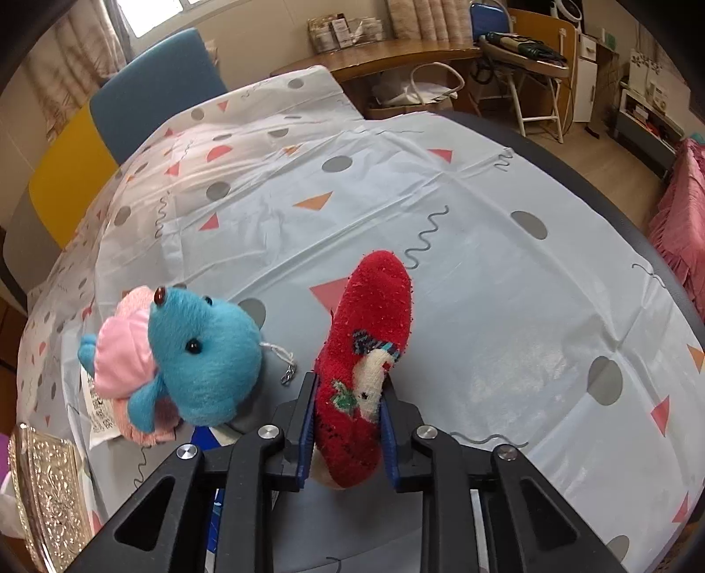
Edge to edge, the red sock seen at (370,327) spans 1 inch.
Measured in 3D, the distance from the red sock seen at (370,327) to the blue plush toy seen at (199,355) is 3 inches.
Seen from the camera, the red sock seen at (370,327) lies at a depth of 4 inches.
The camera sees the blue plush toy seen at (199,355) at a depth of 5 inches.
